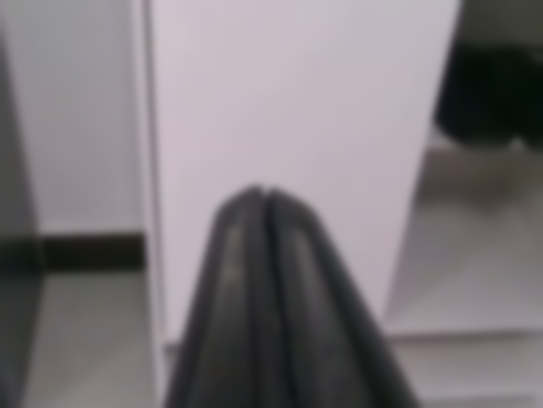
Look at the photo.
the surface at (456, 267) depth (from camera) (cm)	86.3
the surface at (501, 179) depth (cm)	97.6
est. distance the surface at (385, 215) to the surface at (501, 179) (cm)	36.0
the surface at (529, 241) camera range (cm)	90.2
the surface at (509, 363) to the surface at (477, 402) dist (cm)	6.0
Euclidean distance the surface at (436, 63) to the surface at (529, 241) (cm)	40.0
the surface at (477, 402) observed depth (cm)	86.8
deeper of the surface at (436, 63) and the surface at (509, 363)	surface at (509, 363)
